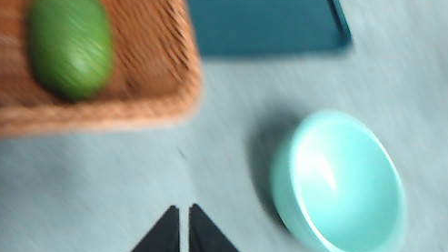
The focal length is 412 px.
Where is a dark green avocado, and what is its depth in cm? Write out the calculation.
Pixel: (70, 39)
Edges: (26, 42), (112, 42)
Apparent span = 112 − 26 = 86 px
True span ≈ 5.5 cm
Depth = focal length × true span ÷ apparent span = 412 × 5.5 ÷ 86 = 26.3 cm
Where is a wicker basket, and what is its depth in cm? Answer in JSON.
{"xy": [161, 73], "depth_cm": 30.2}
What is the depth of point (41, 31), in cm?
26.1
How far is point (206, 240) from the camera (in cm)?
9.7
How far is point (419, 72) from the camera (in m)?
0.542
